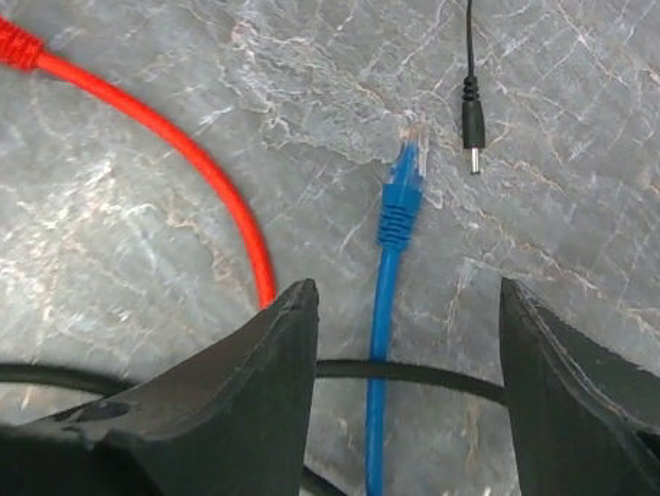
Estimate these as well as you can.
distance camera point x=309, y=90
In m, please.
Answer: Close to 0.225 metres.
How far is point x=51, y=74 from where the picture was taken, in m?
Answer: Depth: 0.219 metres.
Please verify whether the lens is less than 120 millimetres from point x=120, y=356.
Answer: no
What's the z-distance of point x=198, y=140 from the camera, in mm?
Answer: It's roughly 221 millimetres from the lens.
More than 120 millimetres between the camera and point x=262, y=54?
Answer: yes
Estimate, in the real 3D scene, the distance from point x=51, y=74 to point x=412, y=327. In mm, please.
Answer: About 150 millimetres.
